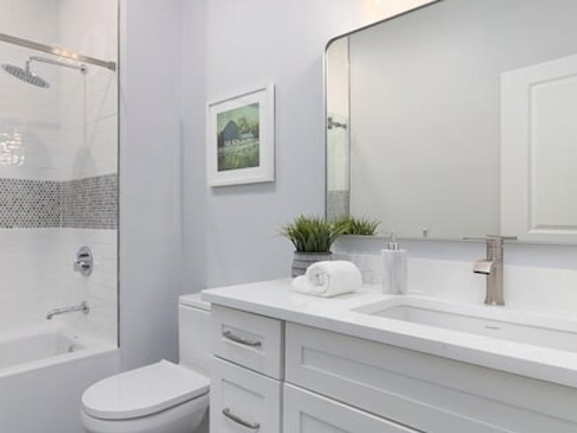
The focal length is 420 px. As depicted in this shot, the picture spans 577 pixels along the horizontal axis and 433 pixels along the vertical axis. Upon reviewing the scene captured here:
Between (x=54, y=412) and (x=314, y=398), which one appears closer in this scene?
(x=314, y=398)

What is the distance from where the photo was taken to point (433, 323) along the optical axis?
4.20 feet

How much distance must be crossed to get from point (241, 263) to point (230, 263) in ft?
0.26

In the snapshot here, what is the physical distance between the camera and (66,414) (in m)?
1.85

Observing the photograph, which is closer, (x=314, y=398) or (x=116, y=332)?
(x=314, y=398)

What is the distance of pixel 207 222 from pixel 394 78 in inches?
45.6

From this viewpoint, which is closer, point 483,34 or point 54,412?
point 483,34

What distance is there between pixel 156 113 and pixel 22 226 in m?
1.14

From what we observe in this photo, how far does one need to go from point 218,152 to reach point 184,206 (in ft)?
1.40

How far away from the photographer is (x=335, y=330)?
98cm

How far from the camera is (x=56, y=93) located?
2564mm

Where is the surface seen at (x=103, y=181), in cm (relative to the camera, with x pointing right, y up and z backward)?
(-103, 19, -221)

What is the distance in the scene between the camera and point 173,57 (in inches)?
91.5

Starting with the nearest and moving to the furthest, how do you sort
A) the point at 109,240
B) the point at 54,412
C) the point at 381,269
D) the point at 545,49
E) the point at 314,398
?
the point at 314,398 → the point at 545,49 → the point at 381,269 → the point at 54,412 → the point at 109,240

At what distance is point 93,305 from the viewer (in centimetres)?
225

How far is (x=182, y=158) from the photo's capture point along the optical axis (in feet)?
7.69

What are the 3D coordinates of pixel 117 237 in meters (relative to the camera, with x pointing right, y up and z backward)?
(-0.89, -0.11, -2.08)

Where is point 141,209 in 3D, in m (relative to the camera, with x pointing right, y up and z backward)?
(-0.79, 0.04, -2.16)

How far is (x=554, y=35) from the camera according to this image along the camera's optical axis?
4.02 feet

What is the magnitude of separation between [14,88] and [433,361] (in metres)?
2.71

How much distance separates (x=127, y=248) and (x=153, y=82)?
3.00 ft

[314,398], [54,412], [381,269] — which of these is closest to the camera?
[314,398]

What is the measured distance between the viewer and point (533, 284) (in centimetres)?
123
